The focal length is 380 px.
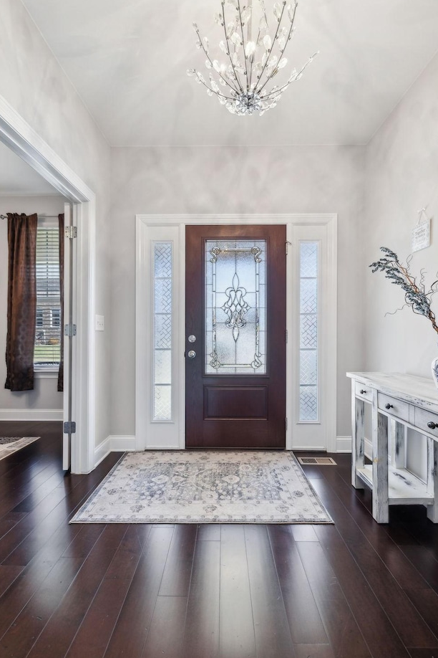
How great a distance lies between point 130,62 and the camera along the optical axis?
2432 mm

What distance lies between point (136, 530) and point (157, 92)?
2871 mm

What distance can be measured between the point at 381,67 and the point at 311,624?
3.09 meters

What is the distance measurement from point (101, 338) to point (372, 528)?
8.02 ft

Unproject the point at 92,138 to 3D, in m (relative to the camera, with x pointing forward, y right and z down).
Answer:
(3.09, -1.02, -1.53)

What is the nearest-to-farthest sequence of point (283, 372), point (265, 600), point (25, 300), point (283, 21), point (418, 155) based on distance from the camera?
point (265, 600) → point (283, 21) → point (418, 155) → point (283, 372) → point (25, 300)

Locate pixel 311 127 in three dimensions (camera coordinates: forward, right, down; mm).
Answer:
(3199, 775, -1678)

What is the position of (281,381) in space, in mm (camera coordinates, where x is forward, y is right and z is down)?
(3465, 572, 481)

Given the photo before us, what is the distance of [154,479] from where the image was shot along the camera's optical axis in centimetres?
279

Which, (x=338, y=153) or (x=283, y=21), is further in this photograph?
(x=338, y=153)

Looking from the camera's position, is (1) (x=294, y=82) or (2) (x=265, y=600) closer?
(2) (x=265, y=600)

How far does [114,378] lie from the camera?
11.5 ft

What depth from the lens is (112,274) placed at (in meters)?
3.53

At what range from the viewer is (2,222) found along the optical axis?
185 inches

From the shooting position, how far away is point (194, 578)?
1686 millimetres

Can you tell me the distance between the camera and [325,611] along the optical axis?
1479 millimetres

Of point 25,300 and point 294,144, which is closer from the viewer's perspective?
point 294,144

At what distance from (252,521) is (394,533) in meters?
0.78

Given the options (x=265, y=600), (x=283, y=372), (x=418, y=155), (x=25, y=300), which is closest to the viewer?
(x=265, y=600)

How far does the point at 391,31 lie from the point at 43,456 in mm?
3952

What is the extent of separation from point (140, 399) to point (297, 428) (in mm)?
1463

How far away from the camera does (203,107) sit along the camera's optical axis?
9.53 feet

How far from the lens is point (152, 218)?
3.50 m
